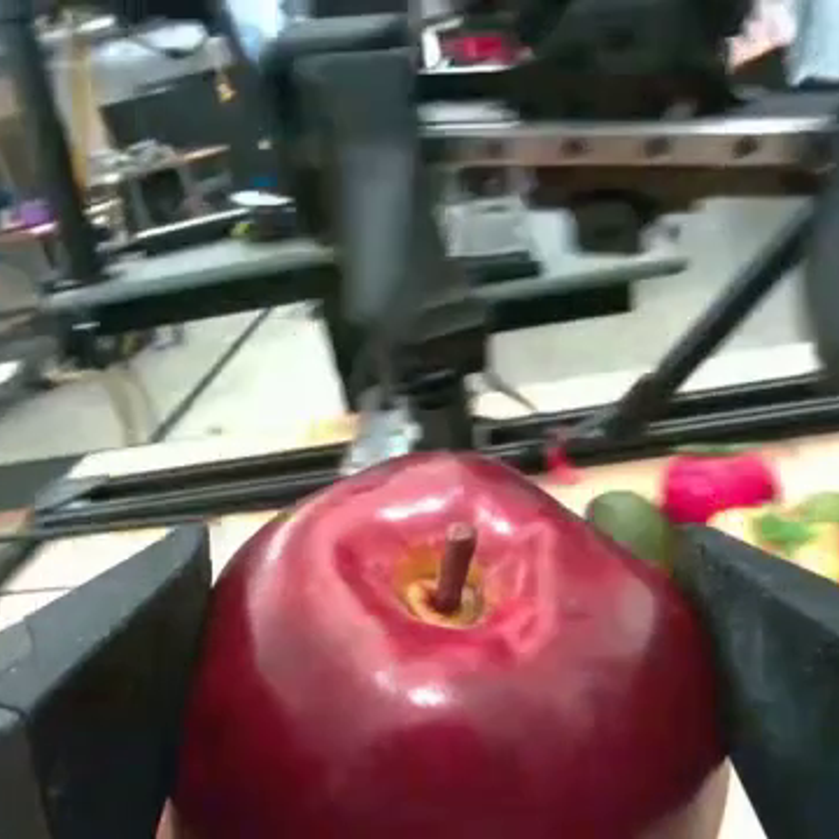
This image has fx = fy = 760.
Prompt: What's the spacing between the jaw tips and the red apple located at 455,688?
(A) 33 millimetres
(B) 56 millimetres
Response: (A)

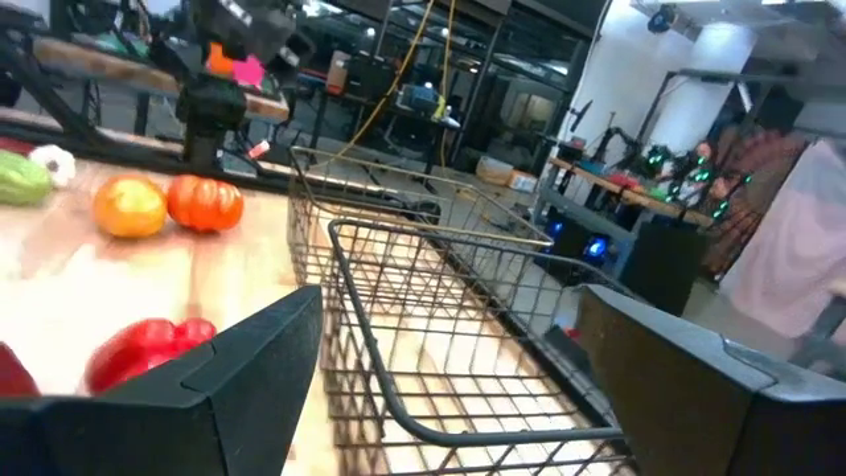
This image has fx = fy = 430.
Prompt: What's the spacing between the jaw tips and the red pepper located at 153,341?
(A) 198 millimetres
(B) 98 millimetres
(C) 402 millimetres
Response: (A)

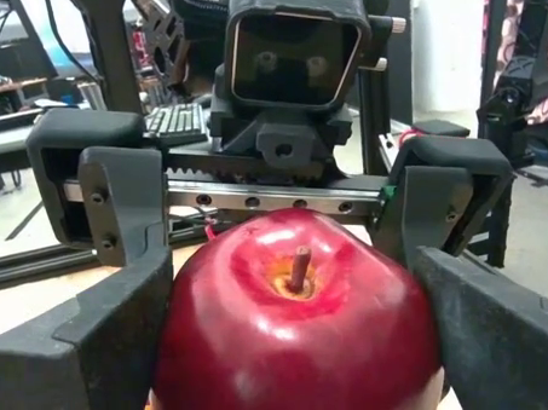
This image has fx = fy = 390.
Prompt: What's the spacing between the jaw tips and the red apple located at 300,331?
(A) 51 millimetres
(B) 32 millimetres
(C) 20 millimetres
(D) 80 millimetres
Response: (B)

